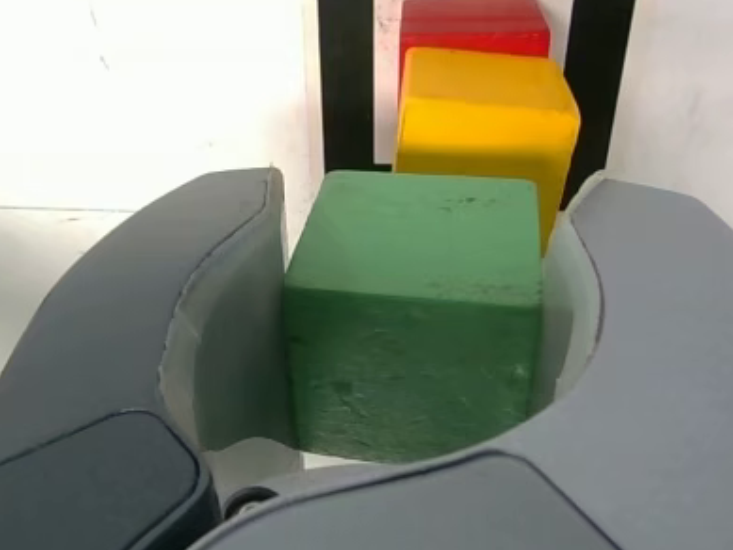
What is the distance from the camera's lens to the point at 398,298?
0.366 feet

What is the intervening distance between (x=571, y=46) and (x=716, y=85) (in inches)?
1.89

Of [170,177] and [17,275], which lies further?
[17,275]

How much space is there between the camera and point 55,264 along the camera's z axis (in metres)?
0.301

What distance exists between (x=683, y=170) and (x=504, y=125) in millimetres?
121

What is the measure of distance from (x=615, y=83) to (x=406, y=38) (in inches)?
3.23

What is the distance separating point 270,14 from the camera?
237mm

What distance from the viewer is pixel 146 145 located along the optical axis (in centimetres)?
26.7

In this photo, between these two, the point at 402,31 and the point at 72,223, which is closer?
the point at 402,31

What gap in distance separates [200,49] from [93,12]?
1.53 inches

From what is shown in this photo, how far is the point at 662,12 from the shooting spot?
0.763 ft

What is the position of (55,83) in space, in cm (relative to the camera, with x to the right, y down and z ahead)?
(-11.3, -7.0, 25.4)

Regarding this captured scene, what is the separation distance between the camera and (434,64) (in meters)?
0.187

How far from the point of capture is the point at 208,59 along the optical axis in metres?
0.246

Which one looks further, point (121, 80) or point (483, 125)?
point (121, 80)

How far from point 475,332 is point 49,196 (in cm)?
22.5

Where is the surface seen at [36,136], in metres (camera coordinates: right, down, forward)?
(-0.126, -0.053, 0.266)

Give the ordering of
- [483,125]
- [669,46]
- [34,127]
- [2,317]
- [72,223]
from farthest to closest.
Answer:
[2,317], [72,223], [34,127], [669,46], [483,125]

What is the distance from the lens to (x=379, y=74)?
247 millimetres

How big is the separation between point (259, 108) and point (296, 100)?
0.014 meters

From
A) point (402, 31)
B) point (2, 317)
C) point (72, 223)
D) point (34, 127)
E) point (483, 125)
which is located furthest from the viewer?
point (2, 317)

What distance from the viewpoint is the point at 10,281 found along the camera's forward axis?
0.307m

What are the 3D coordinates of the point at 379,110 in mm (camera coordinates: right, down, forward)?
(4, -57, 255)
